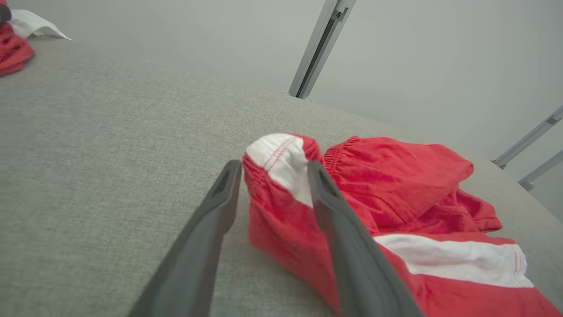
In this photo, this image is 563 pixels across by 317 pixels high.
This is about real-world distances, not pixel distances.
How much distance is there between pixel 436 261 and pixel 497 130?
1.042m

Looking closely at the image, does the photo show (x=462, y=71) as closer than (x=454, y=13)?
No

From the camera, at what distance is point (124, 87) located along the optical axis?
0.226 m

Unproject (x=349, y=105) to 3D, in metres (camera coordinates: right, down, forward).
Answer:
(0.232, -0.159, 0.724)

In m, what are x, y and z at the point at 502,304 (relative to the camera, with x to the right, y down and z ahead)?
(0.171, 0.117, 0.152)

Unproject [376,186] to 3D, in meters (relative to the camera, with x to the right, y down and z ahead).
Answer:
(0.077, 0.028, 0.172)

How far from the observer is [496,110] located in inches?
30.32

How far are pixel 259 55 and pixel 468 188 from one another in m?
0.541

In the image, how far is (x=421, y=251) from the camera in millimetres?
153

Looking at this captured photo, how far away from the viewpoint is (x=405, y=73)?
26.02 inches

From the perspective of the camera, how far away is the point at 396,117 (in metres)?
0.768

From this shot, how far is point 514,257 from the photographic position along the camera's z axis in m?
0.174

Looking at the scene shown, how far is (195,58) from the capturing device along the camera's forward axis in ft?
1.878

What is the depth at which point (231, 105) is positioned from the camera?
26.6 centimetres

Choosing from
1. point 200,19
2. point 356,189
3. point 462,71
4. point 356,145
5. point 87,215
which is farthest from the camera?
point 462,71

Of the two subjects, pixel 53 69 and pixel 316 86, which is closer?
pixel 53 69

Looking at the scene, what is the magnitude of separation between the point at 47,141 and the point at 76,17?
556 millimetres

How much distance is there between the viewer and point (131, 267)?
0.113 metres

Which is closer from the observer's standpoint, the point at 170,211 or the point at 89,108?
the point at 170,211

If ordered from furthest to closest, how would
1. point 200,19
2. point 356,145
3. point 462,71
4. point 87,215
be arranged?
point 462,71 → point 200,19 → point 356,145 → point 87,215

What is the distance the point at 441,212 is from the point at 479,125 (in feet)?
2.948

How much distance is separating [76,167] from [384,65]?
72.7 centimetres

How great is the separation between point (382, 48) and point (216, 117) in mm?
583
